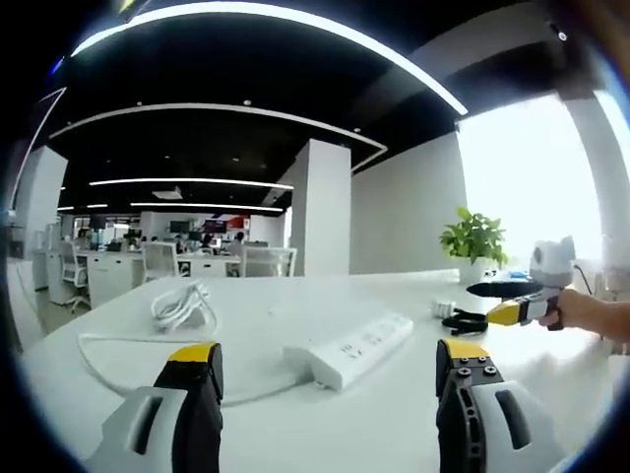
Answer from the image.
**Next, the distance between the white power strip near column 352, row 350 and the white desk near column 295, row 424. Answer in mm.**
The direct distance between the white power strip near column 352, row 350 and the white desk near column 295, row 424 works out to 115 mm.

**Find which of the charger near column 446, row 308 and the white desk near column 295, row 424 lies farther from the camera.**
Comparing the white desk near column 295, row 424 and the charger near column 446, row 308, the more distant object is the charger.

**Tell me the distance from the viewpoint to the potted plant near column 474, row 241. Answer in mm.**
From the viewpoint of this photo, the potted plant near column 474, row 241 is 737 mm away.

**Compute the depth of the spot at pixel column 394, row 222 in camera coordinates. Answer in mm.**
Relative to the camera, the spot at pixel column 394, row 222 sits at a depth of 2972 mm.

